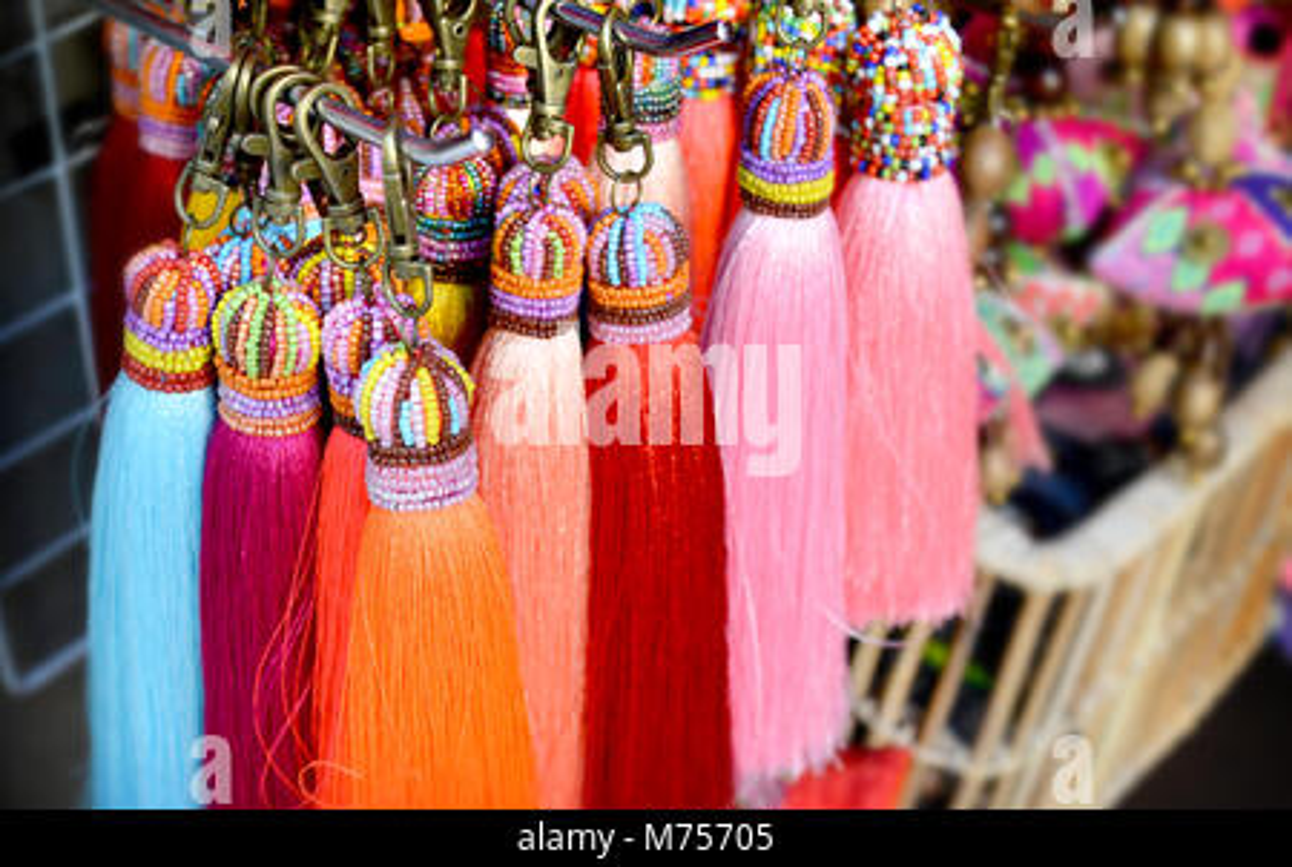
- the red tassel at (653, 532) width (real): 3.0 centimeters
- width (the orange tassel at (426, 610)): 3.7 centimeters
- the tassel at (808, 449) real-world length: 17.7 centimeters
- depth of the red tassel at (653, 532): 50.6 centimeters
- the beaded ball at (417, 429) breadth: 2.3 centimeters
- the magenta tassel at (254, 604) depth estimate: 50.0 centimeters
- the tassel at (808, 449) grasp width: 3.0 centimeters
